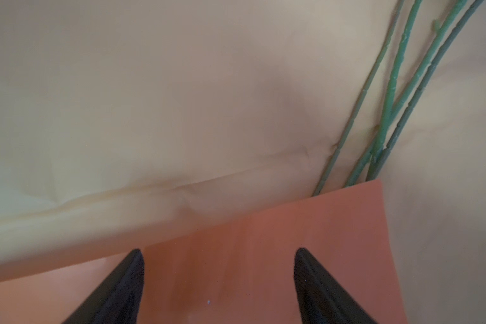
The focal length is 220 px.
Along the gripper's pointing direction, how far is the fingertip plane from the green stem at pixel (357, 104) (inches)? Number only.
3.7
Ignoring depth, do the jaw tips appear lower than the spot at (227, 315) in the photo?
no
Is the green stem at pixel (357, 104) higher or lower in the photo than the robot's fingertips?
higher
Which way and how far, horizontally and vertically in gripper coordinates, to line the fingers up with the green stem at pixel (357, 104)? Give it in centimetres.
right by 10.7, up by 3.7
